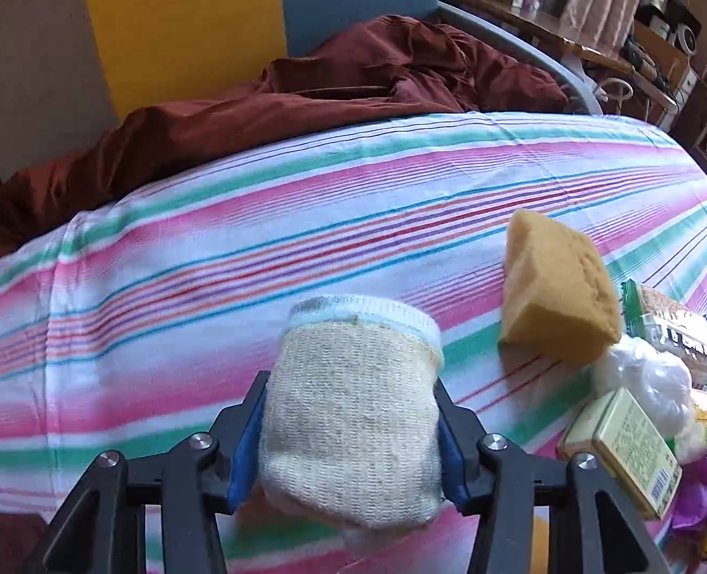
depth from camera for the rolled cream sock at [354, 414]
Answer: 8.3 centimetres
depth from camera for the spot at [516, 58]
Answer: 43.9 centimetres
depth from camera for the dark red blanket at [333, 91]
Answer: 27.7 centimetres
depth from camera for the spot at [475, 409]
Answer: 12.3 centimetres
